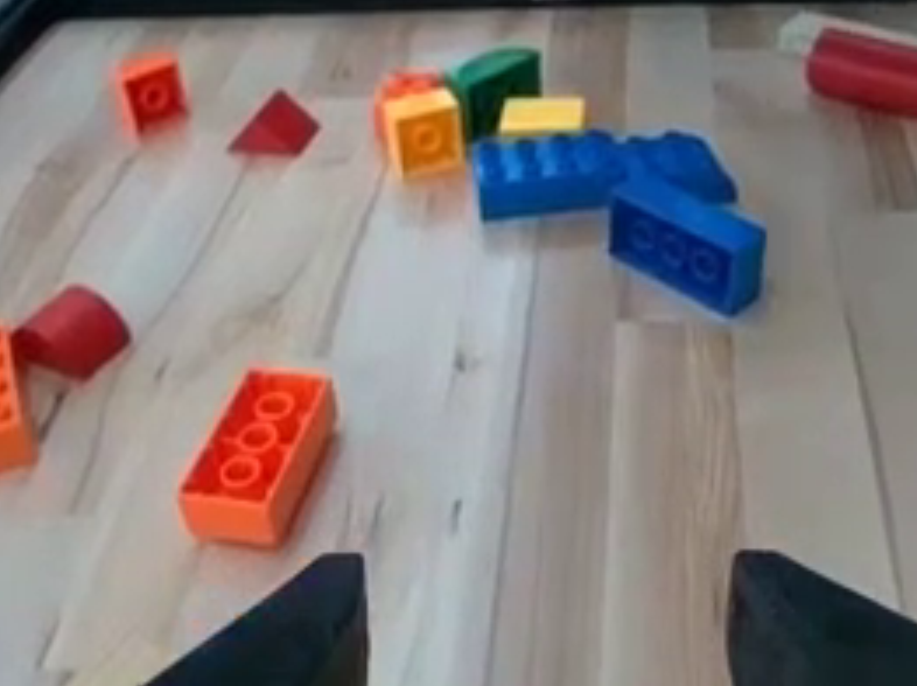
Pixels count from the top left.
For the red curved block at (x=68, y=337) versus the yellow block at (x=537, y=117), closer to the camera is the red curved block.
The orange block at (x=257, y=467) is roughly 3.7 cm across.
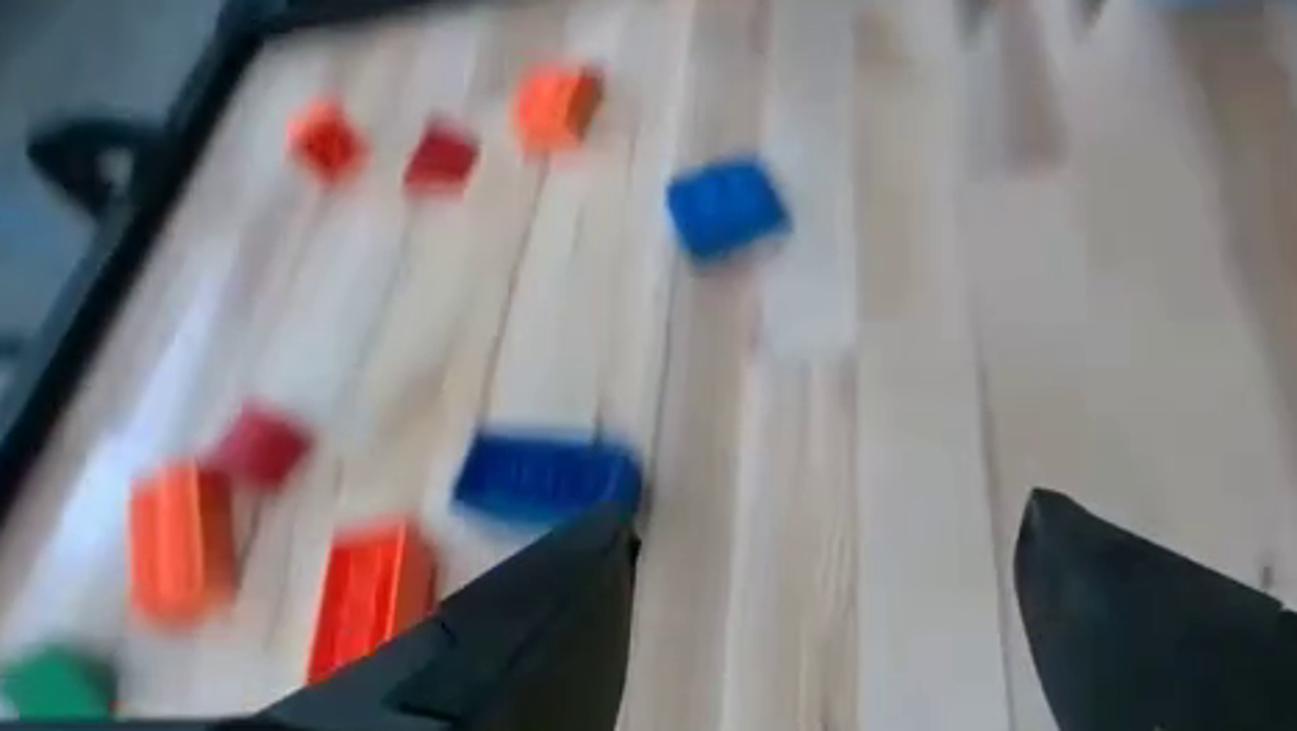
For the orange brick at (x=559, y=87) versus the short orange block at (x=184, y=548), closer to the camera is the short orange block.
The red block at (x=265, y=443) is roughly 3.1 cm across.
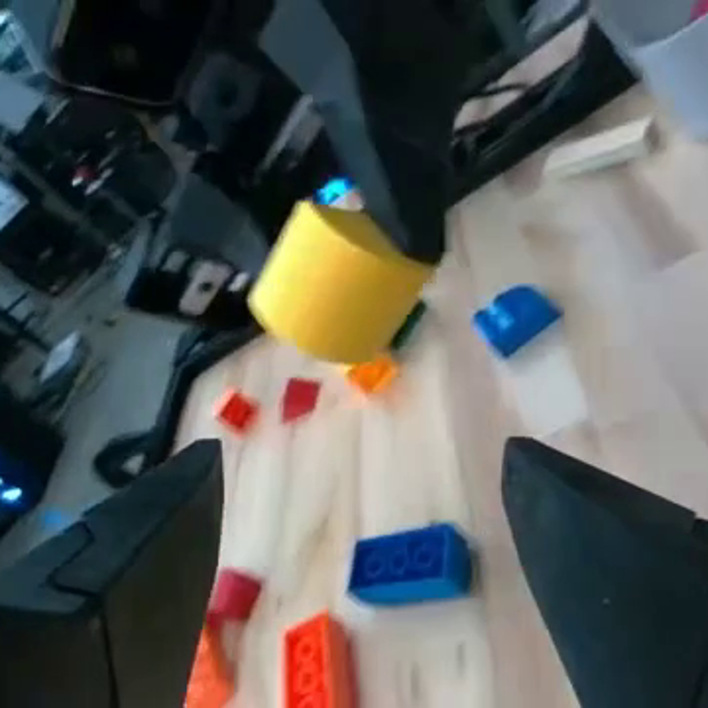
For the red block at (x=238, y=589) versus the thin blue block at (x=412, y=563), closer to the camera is the thin blue block.
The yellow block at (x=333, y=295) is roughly 3.4 cm across.
